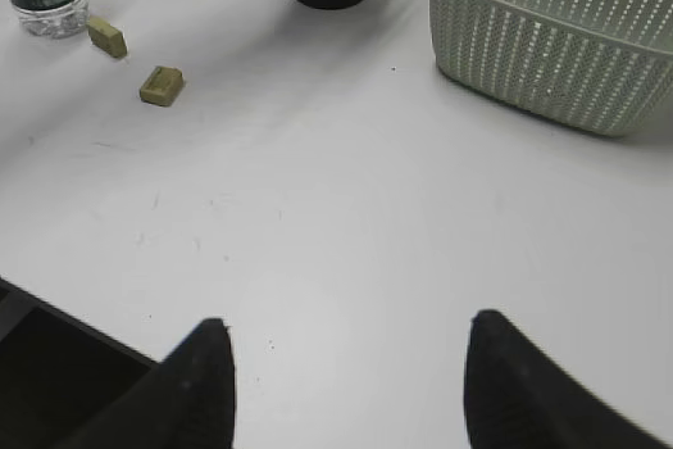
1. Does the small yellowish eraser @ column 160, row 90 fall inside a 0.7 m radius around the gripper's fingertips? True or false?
True.
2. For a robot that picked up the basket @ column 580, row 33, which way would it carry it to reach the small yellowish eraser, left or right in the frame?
Left.
